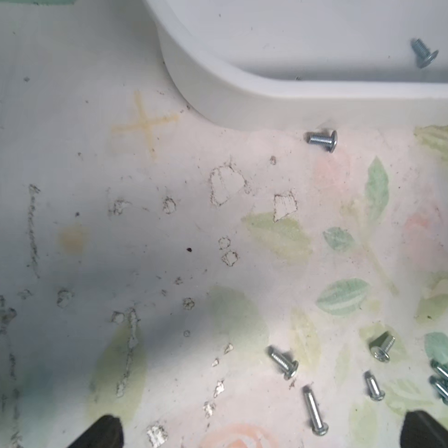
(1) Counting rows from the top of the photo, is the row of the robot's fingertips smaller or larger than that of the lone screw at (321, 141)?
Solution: larger
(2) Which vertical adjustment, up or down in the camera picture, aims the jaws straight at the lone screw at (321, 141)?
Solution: up
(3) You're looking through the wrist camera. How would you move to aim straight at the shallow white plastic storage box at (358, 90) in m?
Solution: 0.035 meters to the right, then 0.082 meters up
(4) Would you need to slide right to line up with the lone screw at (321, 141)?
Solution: yes
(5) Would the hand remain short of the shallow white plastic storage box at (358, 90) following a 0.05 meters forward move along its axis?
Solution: yes
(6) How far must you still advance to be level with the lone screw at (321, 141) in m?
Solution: 0.123 meters
